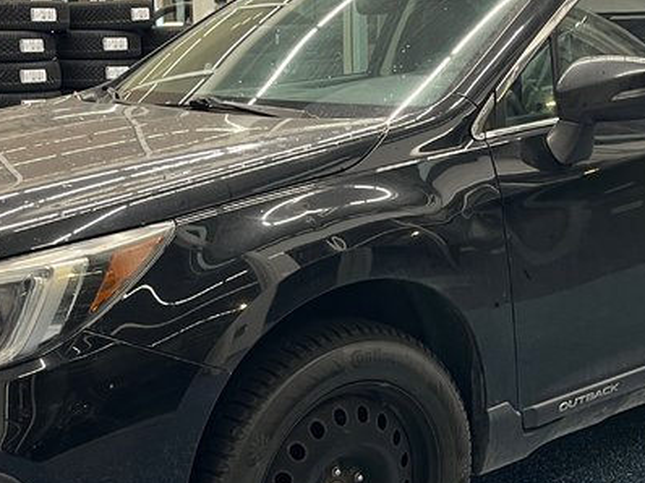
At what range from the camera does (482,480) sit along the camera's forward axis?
312cm

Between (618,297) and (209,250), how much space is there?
110 centimetres

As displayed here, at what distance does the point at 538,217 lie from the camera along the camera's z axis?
2.41 metres

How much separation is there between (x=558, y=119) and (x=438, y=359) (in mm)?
597

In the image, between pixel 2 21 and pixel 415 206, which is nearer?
pixel 415 206

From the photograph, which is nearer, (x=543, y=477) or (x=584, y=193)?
(x=584, y=193)

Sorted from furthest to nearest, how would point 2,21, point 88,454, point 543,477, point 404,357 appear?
point 2,21 → point 543,477 → point 404,357 → point 88,454

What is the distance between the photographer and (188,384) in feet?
6.28

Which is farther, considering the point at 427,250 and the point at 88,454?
the point at 427,250

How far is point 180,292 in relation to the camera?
6.29 ft

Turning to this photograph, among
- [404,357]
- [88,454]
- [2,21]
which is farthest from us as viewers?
[2,21]

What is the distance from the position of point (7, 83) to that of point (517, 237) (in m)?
6.87

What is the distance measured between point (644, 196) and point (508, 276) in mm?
468

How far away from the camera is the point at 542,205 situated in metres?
2.42

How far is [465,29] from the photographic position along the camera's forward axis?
2.58m

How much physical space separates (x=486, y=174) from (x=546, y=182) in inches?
6.7

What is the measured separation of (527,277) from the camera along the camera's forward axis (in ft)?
7.90

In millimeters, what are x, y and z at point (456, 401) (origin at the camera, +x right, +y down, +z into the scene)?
(279, 332, 2307)

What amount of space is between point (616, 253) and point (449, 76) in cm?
57

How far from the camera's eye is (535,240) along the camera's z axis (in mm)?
2412

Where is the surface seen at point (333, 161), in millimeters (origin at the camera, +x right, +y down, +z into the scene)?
(21, -156, 2183)

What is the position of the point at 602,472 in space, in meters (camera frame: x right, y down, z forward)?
(0.79, 0.65, 3.12)

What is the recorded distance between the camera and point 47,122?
2746 mm
